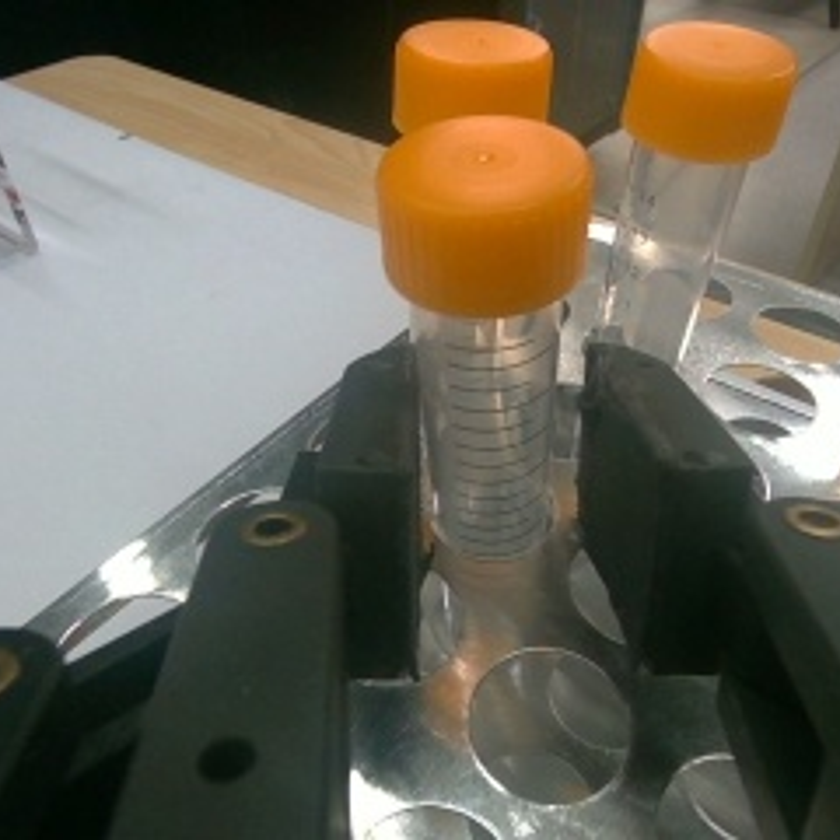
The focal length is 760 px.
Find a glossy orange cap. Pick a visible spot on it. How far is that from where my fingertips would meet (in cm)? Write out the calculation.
Where the fingertips would meet: at (507, 464), depth ≈ 11.2 cm
Glossy orange cap: at (712, 71), depth ≈ 9.4 cm
Ahead = object depth − fingertip depth = 9.4 − 11.2 = -1.8 cm
Right of the fingertips ≈ 2.4 cm
Down from the fingertips ≈ -5.0 cm
Straight-line distance = √(ahead² + right² + down²) = √((-1.8)² + 2.4² + (-5.0)²) = 5.8 cm
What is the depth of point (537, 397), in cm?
8.5
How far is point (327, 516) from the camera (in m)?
0.071
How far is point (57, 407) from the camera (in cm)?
24.1
